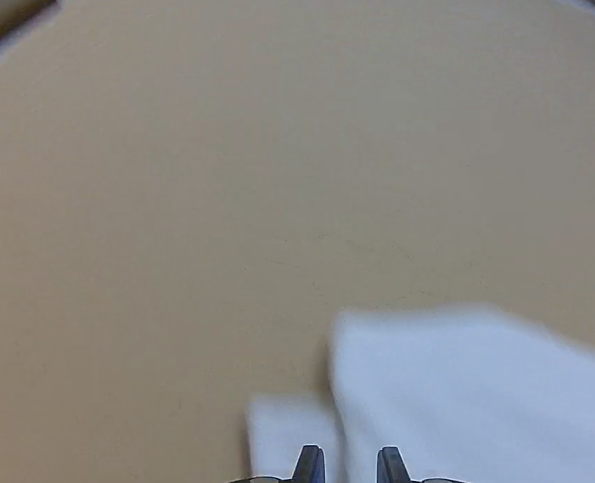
[request] Of the point at 240,365 and the point at 80,191, which one is farther from the camera? Format: JSON
[reply] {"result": "point at 80,191"}
[request] distance camera the point at 503,24
In mm, please. Format: JSON
[reply] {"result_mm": 827}
[request] What is the Euclidean distance between the point at 202,307 and the point at 245,185 in mm? Format: JSON
[reply] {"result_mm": 114}
[request] The point at 245,185 — depth in mm? Format: JSON
[reply] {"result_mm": 376}
[request] Does the camera see the point at 292,79 from a shorter distance than the point at 72,210? Format: JSON
[reply] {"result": false}
[request] What's the depth to the point at 202,307 in mm? Format: JSON
[reply] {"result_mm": 295}
[request] What distance separates the point at 292,79 from the point at 72,210 in mm? Format: JSON
[reply] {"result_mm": 262}
